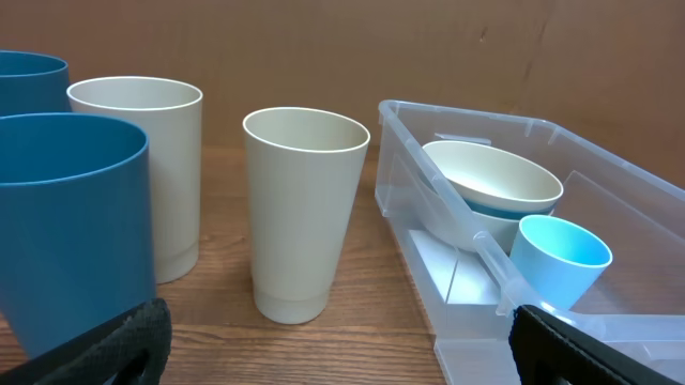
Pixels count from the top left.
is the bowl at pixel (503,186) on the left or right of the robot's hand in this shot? right
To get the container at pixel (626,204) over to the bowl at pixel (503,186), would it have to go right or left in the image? left
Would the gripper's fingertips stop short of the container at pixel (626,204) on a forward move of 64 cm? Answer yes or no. no
